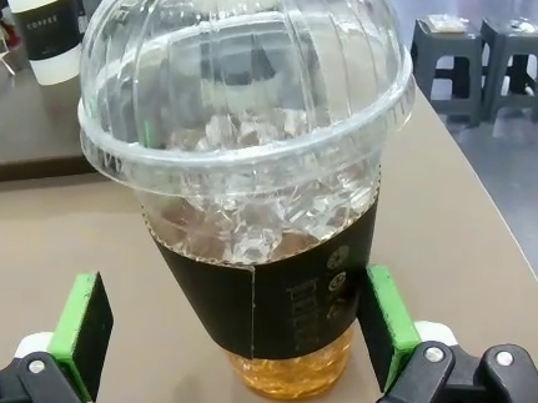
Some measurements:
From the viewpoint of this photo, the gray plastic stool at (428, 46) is 173 cm away.
